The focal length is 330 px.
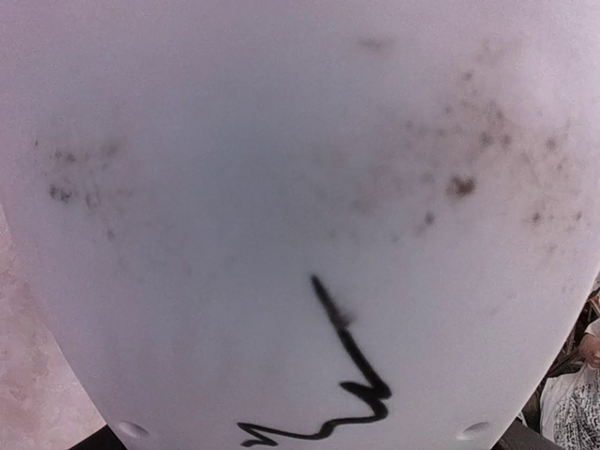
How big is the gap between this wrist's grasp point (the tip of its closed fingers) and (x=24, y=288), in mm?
452

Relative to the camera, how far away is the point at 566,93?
1.10 inches

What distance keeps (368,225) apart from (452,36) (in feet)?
0.07

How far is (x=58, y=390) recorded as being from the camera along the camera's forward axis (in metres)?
0.28

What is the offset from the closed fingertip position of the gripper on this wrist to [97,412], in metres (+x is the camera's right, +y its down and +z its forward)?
(-0.234, 0.164, 0.193)

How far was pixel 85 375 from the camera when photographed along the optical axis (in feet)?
0.15

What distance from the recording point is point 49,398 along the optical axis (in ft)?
0.86

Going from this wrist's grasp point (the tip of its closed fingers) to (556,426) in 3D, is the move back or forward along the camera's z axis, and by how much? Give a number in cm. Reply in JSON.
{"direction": "forward", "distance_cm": 54.1}

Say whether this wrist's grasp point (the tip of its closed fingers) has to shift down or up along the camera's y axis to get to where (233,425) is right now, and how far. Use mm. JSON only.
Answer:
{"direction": "up", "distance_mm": 17}

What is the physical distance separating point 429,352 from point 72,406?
41.0 centimetres

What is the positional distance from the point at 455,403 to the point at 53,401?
0.41 m

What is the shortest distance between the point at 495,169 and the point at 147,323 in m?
0.05

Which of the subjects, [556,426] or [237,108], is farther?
[556,426]

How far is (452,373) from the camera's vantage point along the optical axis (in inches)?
1.65

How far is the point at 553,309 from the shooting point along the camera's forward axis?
0.04 meters

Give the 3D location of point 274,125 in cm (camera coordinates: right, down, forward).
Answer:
(-0.3, -1.0, 3.1)

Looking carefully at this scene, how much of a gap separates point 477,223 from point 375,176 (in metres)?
0.01

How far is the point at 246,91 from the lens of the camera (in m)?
0.03

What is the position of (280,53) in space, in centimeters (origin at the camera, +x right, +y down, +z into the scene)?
(-0.2, -1.6, 2.8)

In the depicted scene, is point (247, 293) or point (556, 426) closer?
point (247, 293)

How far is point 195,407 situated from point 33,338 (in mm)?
420

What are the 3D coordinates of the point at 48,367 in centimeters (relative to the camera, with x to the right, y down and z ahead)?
(-30.1, 16.9, 28.8)

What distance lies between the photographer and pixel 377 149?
3.2 cm

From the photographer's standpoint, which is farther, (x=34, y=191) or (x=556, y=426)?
(x=556, y=426)

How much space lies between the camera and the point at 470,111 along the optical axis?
0.098 ft
